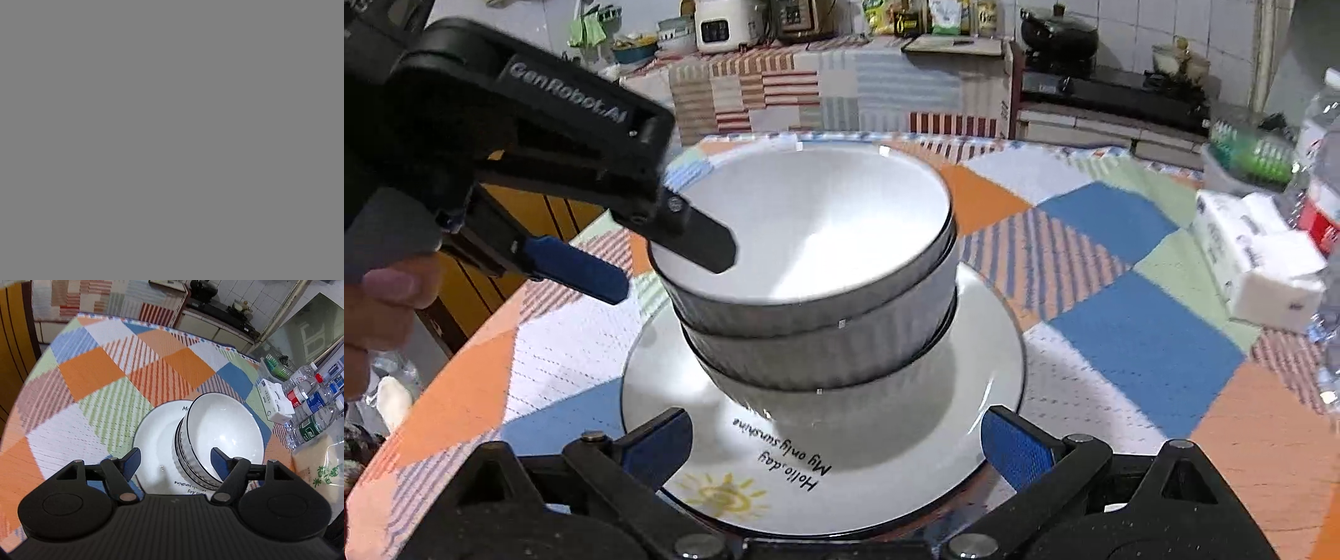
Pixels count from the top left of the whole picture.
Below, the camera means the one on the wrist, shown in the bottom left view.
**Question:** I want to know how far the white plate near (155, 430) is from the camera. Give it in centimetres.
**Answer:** Approx. 24.9cm.

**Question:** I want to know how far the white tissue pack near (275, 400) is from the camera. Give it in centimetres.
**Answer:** Approx. 41.5cm.

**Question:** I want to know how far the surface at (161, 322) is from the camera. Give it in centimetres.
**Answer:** Approx. 112.8cm.

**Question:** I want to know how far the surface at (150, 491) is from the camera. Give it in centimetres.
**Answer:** Approx. 19.1cm.

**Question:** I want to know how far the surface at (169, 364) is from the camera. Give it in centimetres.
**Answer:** Approx. 40.3cm.

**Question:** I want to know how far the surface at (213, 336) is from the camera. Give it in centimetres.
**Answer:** Approx. 124.9cm.

